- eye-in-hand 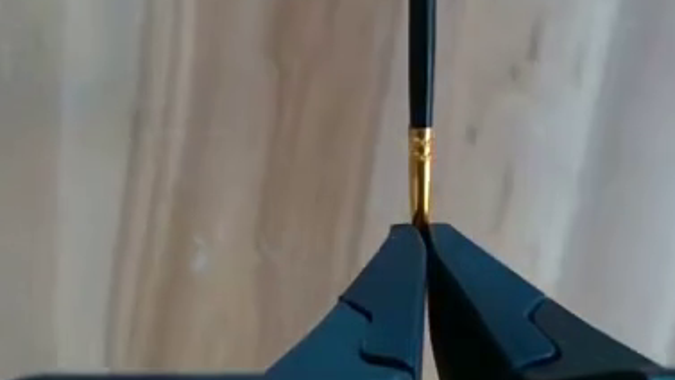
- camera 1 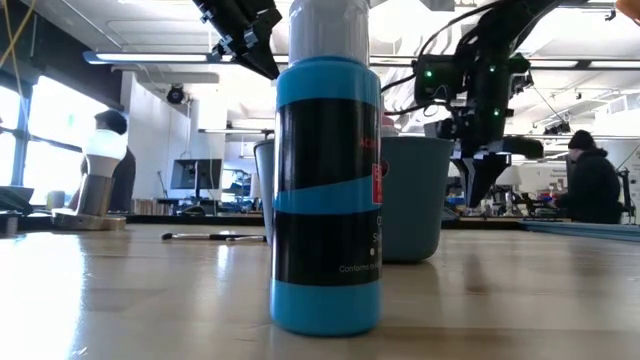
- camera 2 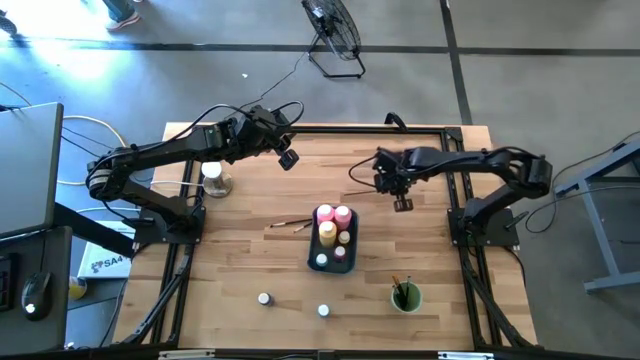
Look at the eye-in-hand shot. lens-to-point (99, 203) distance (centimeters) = 14.8
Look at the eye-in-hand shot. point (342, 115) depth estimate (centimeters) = 14.6
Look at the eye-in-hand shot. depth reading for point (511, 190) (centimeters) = 15.7
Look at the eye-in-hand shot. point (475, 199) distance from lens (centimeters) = 15.7
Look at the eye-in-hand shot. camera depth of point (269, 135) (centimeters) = 14.6
